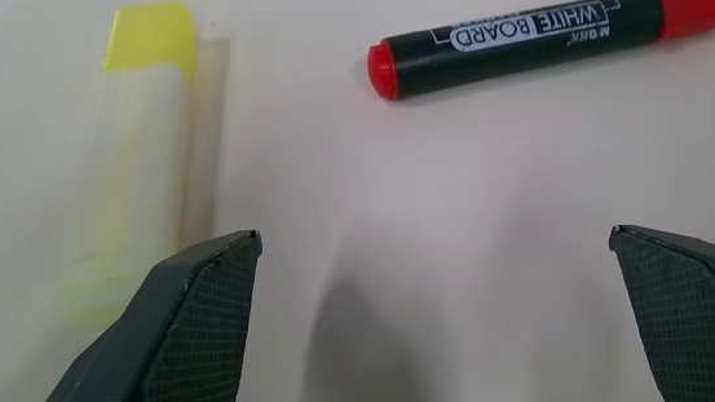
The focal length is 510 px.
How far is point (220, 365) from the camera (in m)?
0.076
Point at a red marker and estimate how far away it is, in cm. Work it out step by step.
Pixel: (437, 58)
Opposite edges: (549, 7), (561, 61)
Size in pixels = sqrt((561 - 549)**2 + (61 - 7)**2) = 55 px
Physical size ~ 1.7 cm
Depth = focal length * physical size / size in pixels = 510 * 1.7 / 55 = 15.8 cm
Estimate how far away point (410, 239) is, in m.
0.134
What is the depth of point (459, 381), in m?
0.117
